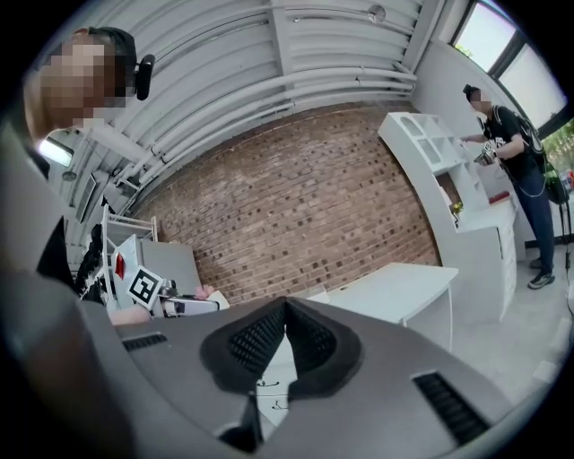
measured depth of the surface at 339,108: 1.219 meters
the surface at 278,140/the surface at 366,261 farther from lens: the surface at 278,140
farther of the surface at 204,300 and the surface at 339,245: the surface at 339,245
depth reading for the surface at 340,203: 1.057 meters
lens-to-surface at 188,149 distance: 1.115 meters
